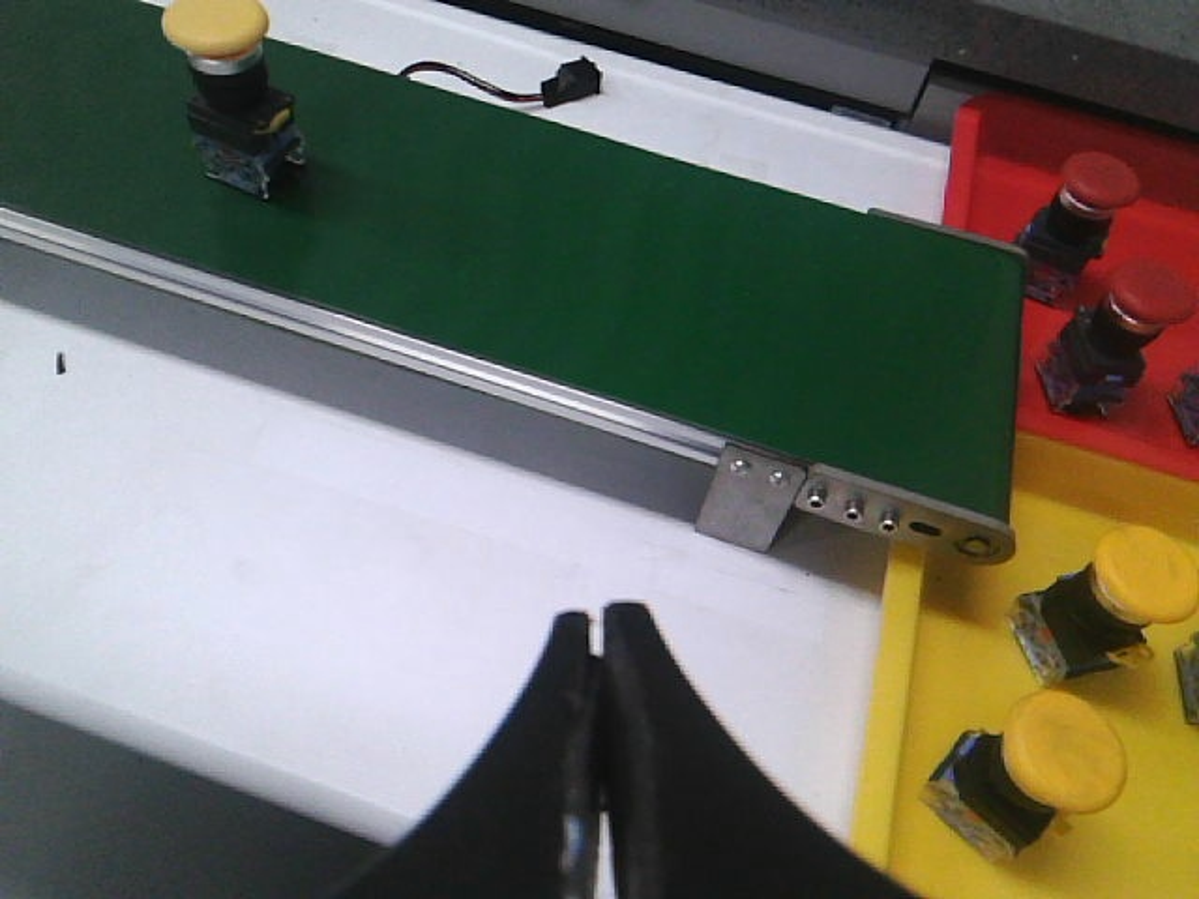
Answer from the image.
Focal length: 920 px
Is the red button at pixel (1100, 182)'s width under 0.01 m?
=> no
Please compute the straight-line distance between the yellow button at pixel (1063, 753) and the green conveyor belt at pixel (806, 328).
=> It's about 0.184 m.
